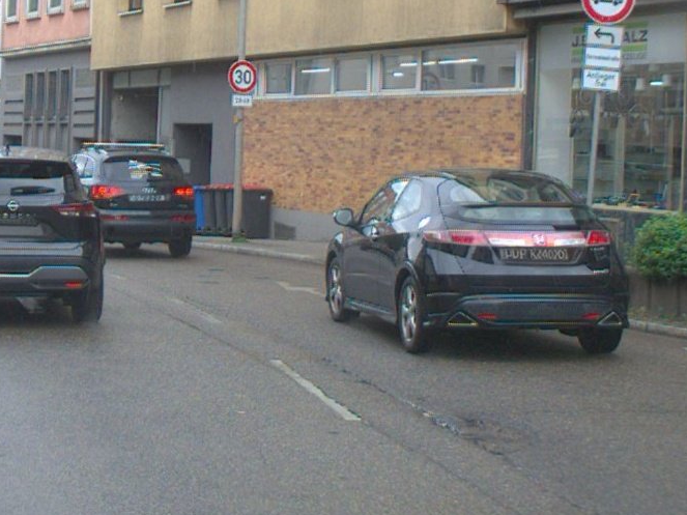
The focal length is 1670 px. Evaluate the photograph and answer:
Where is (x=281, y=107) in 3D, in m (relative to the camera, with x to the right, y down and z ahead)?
(-1.28, -2.98, 34.93)

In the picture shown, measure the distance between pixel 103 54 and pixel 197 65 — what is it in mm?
5677

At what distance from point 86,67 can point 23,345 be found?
33990 millimetres

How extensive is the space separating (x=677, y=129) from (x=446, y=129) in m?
3.80

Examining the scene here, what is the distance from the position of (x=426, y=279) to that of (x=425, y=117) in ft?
53.8

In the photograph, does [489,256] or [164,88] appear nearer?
[489,256]

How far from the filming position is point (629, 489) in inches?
326

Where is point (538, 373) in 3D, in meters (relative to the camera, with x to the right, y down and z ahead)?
(1.39, 0.79, 12.49)

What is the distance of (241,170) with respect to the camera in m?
36.8

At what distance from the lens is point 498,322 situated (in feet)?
43.0

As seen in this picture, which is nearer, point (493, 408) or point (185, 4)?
point (493, 408)

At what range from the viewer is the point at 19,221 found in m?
14.5

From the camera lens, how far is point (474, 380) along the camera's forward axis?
39.1ft

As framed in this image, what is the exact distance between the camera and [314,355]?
44.1 feet

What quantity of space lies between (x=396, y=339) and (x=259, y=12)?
21.3 m

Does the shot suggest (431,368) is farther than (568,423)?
Yes

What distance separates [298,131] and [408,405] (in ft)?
77.6

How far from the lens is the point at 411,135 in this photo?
30.1m

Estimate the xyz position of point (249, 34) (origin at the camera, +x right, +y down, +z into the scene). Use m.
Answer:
(-1.98, -4.47, 35.20)

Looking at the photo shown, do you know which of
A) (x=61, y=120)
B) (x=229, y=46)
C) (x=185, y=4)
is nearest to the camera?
(x=229, y=46)

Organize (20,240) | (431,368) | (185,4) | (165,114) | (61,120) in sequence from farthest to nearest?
(61,120), (165,114), (185,4), (20,240), (431,368)

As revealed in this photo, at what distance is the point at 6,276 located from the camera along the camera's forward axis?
14381mm

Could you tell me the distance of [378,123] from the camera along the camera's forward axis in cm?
3119
